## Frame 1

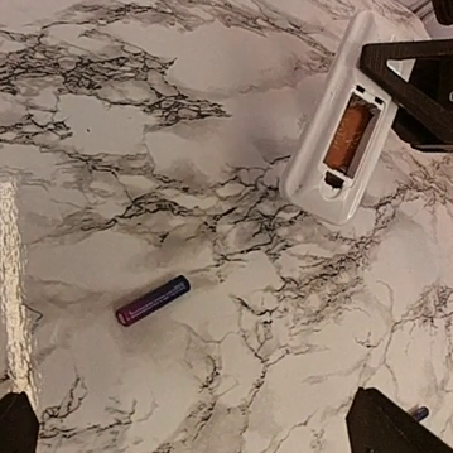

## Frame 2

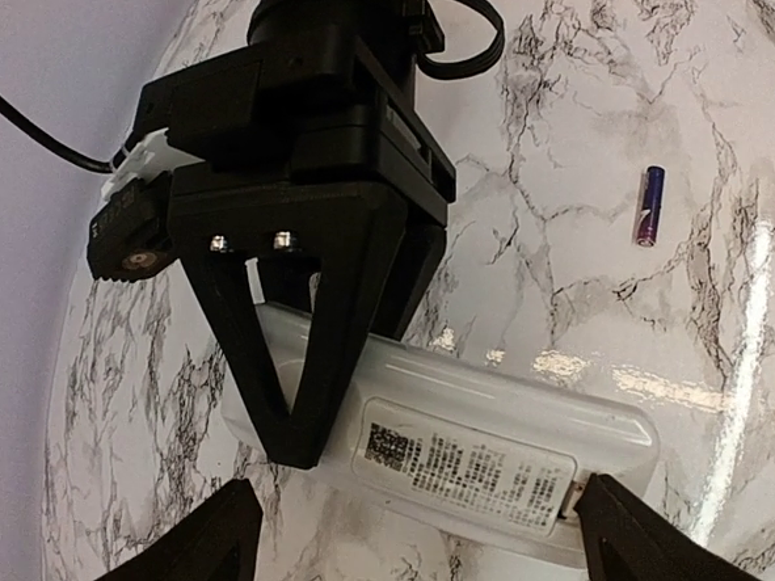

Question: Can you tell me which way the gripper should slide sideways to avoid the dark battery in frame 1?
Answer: right

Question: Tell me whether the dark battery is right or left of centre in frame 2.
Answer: right

